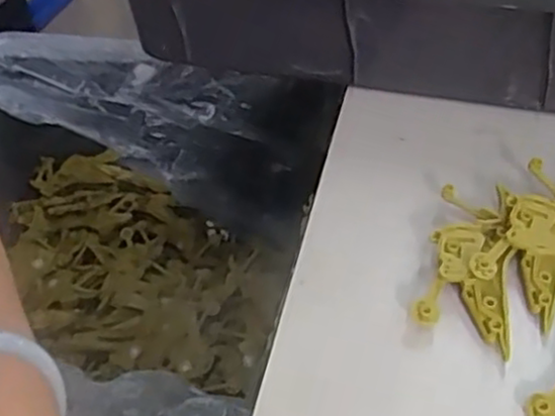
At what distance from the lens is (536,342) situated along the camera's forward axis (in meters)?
0.33

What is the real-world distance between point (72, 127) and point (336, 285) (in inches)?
18.82

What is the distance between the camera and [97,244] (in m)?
0.84

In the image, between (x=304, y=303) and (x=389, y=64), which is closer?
(x=304, y=303)

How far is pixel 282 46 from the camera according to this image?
1.604 feet

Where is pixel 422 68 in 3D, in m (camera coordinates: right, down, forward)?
(0.095, -0.092, 0.462)

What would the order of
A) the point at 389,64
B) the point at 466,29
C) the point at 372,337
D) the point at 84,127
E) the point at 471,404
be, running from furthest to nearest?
the point at 84,127 → the point at 389,64 → the point at 466,29 → the point at 372,337 → the point at 471,404

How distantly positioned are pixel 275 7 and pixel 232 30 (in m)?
0.04

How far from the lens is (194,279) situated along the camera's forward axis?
784 millimetres

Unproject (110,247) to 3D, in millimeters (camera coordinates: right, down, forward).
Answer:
(-180, 42, 829)

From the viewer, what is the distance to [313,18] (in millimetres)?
459

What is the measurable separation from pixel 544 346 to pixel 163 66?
533 mm

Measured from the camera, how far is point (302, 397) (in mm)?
323

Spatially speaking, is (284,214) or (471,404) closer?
(471,404)

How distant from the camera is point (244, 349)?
2.385ft

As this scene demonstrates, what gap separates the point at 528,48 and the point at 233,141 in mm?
417

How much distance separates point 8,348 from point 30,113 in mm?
533

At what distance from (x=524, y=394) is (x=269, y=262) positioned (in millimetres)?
595

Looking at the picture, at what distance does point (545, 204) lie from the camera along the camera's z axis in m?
0.37

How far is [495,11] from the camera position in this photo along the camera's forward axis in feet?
1.32

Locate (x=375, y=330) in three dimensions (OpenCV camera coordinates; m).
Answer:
(0.047, 0.058, 0.346)

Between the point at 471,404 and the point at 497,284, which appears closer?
the point at 471,404

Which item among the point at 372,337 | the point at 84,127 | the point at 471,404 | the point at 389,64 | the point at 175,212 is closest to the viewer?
the point at 471,404
